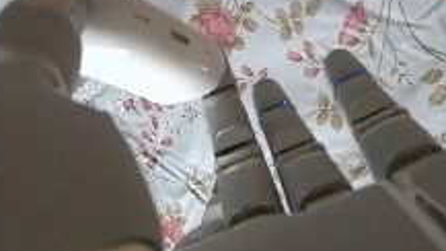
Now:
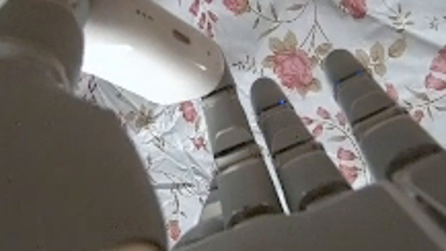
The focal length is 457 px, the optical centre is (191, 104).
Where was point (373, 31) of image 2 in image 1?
out of view
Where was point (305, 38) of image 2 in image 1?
out of view
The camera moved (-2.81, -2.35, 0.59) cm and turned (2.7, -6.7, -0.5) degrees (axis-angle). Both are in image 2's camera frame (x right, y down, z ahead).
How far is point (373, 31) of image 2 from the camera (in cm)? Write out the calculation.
In image 1: out of view, so can't triangulate
Estimated depth ≈ 57.1 cm
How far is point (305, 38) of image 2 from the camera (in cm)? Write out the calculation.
In image 1: out of view, so can't triangulate
Estimated depth ≈ 62.0 cm
